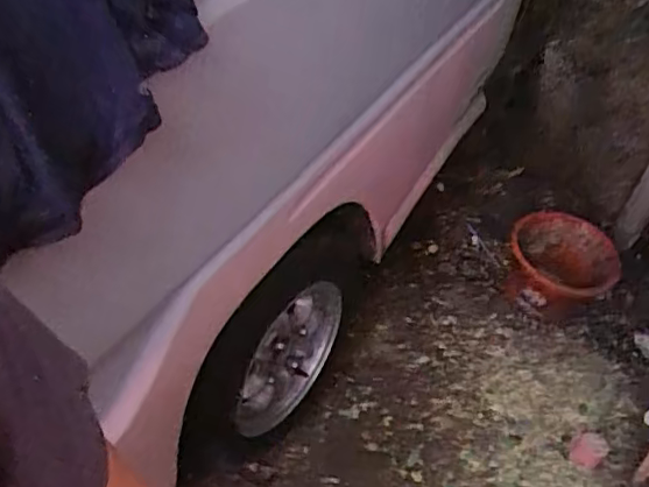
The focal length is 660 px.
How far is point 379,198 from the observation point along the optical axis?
1.289 meters

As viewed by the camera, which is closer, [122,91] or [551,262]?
[122,91]

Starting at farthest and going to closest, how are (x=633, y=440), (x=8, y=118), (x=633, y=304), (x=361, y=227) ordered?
(x=633, y=304), (x=633, y=440), (x=361, y=227), (x=8, y=118)

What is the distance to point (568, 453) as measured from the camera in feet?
4.799

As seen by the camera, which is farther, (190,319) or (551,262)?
(551,262)

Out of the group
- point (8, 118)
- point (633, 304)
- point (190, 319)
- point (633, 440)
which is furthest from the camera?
point (633, 304)

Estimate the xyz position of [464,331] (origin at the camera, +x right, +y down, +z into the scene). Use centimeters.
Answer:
(35.6, 22.4, 169.3)

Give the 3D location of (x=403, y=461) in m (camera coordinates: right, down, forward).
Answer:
(0.171, 0.472, 1.436)

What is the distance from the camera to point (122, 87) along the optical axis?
1.932 feet

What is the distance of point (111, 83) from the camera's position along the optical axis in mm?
585

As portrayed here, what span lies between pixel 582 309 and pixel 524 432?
39.7cm

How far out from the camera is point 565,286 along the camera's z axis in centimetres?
171.0

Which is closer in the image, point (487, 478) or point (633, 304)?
point (487, 478)

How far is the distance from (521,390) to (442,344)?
0.713 feet

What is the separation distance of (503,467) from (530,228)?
638 mm

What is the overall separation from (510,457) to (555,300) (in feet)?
1.424

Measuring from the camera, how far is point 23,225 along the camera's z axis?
0.578m

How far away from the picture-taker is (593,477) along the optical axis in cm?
144.0

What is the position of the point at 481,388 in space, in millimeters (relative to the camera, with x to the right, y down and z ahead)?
(375, 346, 1585)

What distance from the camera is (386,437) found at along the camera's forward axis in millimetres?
1478

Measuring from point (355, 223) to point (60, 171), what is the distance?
82.3 centimetres

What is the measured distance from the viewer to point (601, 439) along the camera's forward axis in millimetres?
1485

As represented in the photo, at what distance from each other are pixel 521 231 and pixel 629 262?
0.327 m
